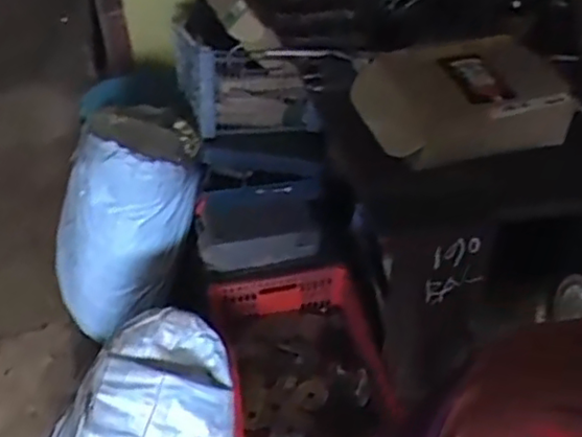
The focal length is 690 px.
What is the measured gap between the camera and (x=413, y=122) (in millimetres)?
984

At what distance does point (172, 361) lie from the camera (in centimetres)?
129.8

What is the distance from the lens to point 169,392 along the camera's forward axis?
1.241 metres

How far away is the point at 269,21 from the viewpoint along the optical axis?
4.472 feet

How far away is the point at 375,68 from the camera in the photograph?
1.059m

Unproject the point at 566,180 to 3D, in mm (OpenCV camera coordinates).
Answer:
(402, -56, 997)

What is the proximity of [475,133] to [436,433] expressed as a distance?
2.739 ft

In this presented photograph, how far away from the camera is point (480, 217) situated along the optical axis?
100.1 cm

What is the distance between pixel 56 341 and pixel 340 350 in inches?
28.55

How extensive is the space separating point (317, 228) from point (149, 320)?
0.428 m

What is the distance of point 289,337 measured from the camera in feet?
4.980

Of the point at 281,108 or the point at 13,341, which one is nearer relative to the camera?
the point at 281,108

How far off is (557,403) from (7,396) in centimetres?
167.8

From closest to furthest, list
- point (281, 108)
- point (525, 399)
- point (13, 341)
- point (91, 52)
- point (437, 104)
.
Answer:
1. point (525, 399)
2. point (437, 104)
3. point (281, 108)
4. point (13, 341)
5. point (91, 52)

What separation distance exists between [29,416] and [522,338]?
160.5 cm

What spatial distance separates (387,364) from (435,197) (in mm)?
484

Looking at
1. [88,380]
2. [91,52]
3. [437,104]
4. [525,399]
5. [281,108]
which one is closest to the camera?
[525,399]

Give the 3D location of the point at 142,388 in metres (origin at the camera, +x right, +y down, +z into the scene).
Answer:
(-0.262, 0.300, 1.224)

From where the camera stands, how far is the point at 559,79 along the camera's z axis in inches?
42.00

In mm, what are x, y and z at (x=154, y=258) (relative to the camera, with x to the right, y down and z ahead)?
(-304, 89, 1540)

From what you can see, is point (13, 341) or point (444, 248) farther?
point (13, 341)

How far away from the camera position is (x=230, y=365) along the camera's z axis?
1.311 m

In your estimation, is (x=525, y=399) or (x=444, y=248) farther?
(x=444, y=248)
